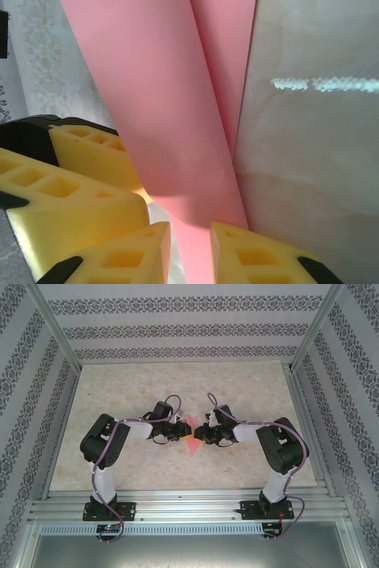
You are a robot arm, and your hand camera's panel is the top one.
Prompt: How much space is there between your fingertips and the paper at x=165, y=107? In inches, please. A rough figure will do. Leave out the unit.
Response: 2

